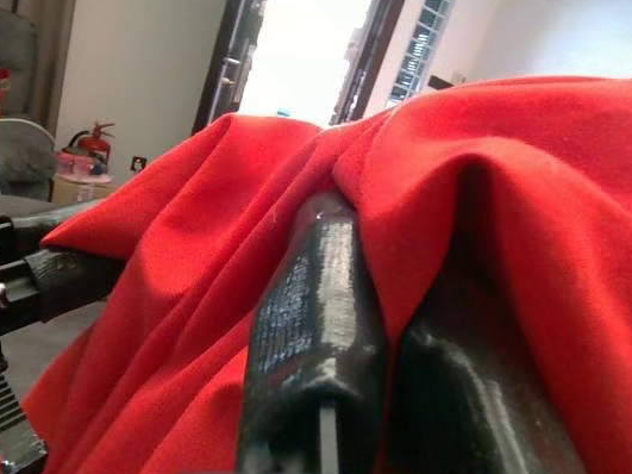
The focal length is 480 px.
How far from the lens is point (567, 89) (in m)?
0.081

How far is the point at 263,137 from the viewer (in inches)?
5.23

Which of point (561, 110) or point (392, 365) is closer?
point (392, 365)

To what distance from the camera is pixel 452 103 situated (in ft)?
0.271

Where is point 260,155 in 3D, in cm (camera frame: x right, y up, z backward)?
(-1.6, 2.3, -13.1)

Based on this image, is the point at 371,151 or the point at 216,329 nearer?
the point at 371,151

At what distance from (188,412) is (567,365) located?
0.061 metres

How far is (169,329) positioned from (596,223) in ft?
0.288

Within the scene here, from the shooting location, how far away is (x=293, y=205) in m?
0.092

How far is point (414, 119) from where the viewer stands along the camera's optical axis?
0.079 m

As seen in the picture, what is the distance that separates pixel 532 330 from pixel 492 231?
1.4 cm

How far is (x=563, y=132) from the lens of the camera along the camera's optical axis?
81 mm

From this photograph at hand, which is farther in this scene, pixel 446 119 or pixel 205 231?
pixel 205 231

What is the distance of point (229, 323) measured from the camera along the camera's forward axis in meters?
0.099

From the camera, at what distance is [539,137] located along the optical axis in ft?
0.267

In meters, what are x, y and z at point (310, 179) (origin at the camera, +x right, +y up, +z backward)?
(-0.001, 0.011, -0.091)

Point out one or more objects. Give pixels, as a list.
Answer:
- bright doorway [316, 29]

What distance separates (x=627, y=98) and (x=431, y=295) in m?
0.051
